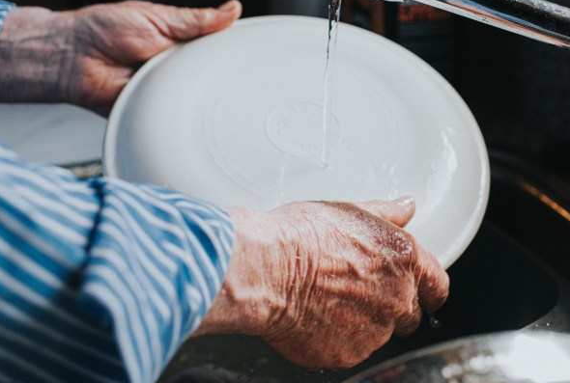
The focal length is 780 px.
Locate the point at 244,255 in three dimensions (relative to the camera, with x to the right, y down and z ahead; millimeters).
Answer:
(-28, 44, 546)

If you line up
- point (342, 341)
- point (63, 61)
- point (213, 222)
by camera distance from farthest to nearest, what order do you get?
1. point (63, 61)
2. point (342, 341)
3. point (213, 222)

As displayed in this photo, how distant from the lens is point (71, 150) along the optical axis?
3.71ft

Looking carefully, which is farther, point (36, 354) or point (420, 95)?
point (420, 95)

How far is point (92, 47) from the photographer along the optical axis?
3.12ft

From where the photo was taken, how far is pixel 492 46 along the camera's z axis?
129cm

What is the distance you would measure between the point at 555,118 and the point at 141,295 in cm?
89

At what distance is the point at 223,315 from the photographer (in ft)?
1.79

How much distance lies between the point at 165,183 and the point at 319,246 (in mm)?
156

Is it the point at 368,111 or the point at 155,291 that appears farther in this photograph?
the point at 368,111

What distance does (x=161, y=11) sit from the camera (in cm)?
89

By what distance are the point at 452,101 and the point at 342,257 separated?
0.23m

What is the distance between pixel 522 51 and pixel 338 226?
72cm

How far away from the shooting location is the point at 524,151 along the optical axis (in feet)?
3.38

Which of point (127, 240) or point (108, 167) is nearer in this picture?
point (127, 240)

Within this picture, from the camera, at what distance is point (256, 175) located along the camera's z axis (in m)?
0.68

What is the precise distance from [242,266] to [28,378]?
168 millimetres

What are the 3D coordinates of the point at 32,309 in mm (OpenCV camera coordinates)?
(-131, 61, 413)

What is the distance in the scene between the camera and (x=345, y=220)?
0.62 m

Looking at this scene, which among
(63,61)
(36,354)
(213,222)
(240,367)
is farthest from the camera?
(63,61)

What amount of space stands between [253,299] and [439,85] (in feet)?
1.07

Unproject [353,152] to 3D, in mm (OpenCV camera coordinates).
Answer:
(62, -35, 708)

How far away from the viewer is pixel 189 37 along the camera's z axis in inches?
33.9
